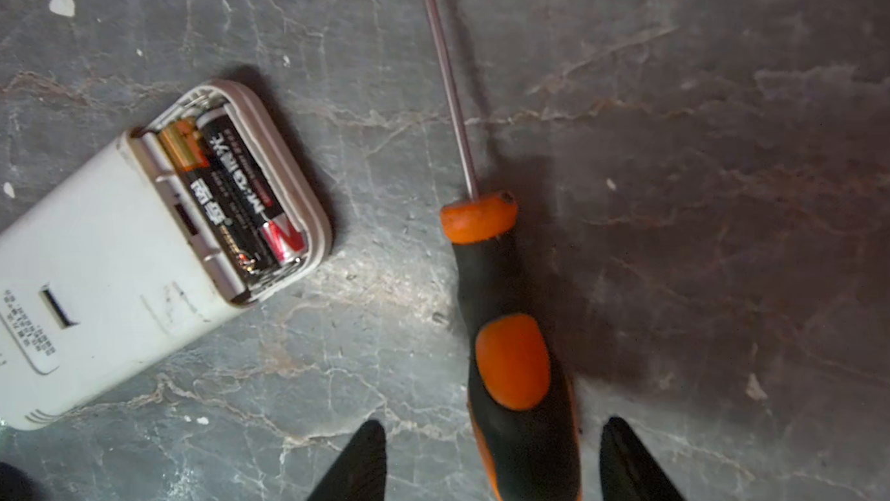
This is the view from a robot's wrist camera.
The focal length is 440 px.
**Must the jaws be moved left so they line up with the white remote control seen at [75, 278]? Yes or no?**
yes

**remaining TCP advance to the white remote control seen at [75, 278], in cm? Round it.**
4 centimeters

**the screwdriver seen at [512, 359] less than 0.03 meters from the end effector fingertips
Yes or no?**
yes

